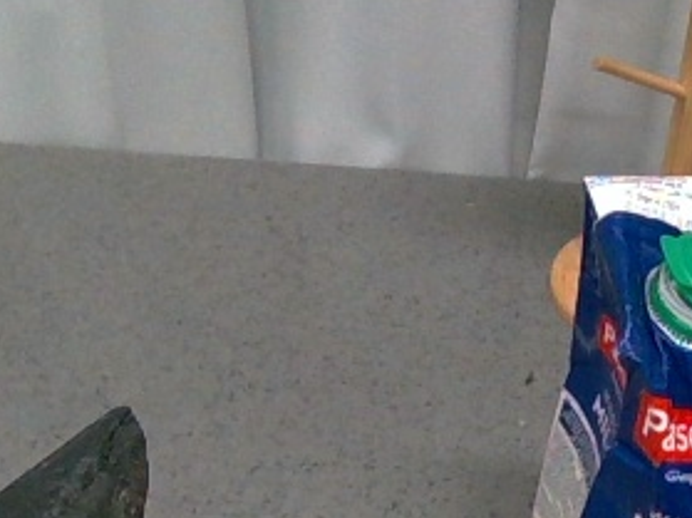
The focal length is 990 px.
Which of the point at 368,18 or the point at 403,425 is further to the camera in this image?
the point at 368,18

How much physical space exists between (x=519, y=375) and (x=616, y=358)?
0.789ft

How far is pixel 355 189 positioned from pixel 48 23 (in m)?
0.24

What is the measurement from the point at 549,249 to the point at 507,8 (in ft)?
0.52

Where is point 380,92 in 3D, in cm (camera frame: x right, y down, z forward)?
(2.5, -11.6, 69.6)

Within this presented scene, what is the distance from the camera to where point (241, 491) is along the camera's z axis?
18.36 inches

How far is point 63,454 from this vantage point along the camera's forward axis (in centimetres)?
9.2

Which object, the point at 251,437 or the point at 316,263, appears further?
the point at 316,263

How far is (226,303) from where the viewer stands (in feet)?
1.93

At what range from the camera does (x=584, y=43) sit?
0.64m

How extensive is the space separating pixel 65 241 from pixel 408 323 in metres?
0.23

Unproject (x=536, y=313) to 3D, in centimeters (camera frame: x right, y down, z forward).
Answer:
(11.3, 3.2, 57.6)

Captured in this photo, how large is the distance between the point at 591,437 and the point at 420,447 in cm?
16.2

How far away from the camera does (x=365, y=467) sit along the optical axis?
1.563ft

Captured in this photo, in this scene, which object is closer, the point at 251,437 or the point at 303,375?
the point at 251,437

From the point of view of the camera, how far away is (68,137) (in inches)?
29.54

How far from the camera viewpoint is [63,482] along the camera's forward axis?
0.287 feet

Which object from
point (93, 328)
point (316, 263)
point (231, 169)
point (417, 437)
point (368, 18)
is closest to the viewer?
point (417, 437)

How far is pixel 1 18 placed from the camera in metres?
0.71

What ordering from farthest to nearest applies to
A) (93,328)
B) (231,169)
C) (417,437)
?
(231,169), (93,328), (417,437)

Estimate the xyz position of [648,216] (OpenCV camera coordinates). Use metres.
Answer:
(0.091, -0.013, 0.292)

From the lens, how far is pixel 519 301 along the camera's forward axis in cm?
58.6

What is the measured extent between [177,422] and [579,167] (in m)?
0.35
